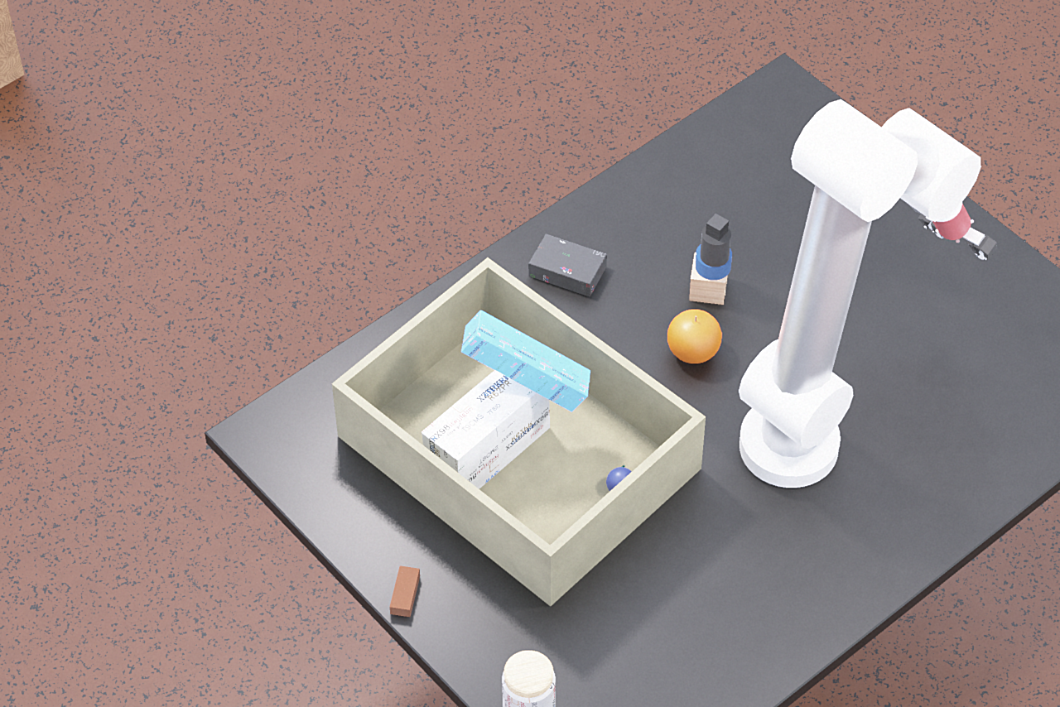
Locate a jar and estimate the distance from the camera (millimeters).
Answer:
(528, 680), 3039 millimeters

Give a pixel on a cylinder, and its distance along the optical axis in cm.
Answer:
(715, 249), 349.1 cm

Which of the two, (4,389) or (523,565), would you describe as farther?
(4,389)

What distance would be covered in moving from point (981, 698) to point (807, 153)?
1321 mm

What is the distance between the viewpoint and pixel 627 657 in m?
3.227

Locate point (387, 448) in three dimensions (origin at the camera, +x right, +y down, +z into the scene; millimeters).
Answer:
(-189, 126, 3343)

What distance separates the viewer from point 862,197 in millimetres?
2960

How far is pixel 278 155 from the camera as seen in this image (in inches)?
184.94

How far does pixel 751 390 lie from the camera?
130.26 inches

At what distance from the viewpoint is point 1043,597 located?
4.097 m

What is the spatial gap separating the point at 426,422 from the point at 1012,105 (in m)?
1.778

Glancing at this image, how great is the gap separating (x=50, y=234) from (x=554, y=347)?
1.451 m

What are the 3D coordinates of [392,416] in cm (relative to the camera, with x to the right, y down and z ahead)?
(-18.9, 8.6, 346.0)

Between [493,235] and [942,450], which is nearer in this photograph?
[942,450]

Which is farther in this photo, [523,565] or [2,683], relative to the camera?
[2,683]

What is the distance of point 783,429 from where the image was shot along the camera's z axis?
3301mm

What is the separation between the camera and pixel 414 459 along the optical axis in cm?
330.3

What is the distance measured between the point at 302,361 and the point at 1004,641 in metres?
1.298

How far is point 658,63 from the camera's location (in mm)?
4836
